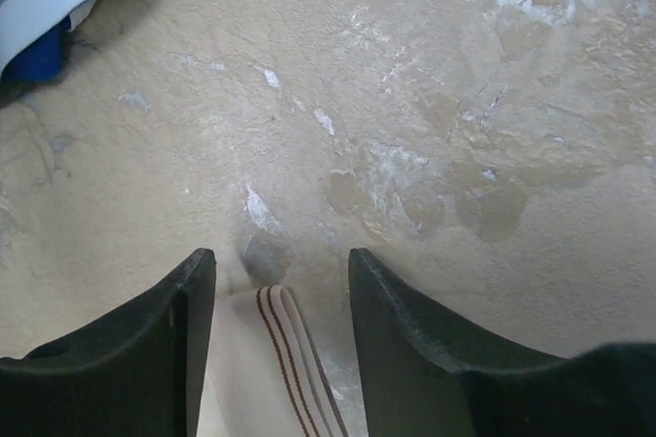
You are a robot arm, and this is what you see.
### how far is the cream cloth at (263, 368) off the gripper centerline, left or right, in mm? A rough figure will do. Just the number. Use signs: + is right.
-7

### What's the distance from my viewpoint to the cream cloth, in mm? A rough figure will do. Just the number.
167

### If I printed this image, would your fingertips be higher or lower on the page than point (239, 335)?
higher

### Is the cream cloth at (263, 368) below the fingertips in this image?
yes

